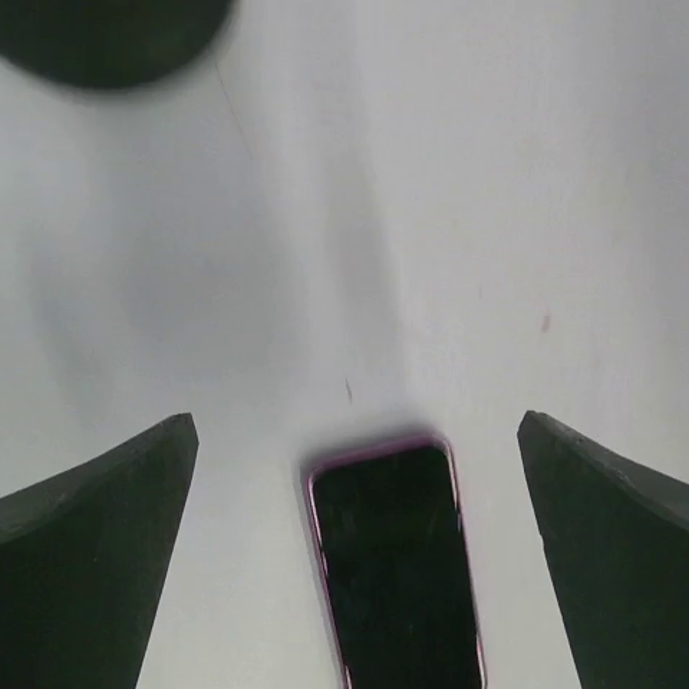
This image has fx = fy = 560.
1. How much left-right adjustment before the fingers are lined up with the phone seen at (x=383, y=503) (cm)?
right by 1.2
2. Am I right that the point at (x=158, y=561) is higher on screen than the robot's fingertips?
no
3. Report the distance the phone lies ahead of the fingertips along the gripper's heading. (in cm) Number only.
3.0
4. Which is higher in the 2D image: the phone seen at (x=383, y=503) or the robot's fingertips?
the robot's fingertips
